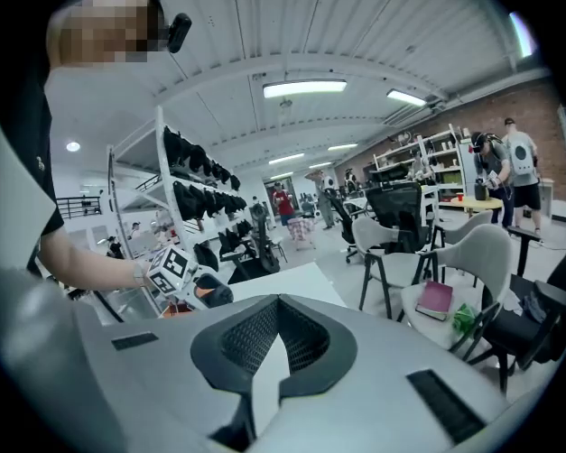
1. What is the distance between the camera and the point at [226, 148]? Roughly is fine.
9 ft
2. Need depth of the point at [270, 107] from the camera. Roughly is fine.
7 ft
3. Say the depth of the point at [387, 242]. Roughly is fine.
3 ft
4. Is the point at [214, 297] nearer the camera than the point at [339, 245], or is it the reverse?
The point at [214, 297]
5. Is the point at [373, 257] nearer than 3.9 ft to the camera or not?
Yes
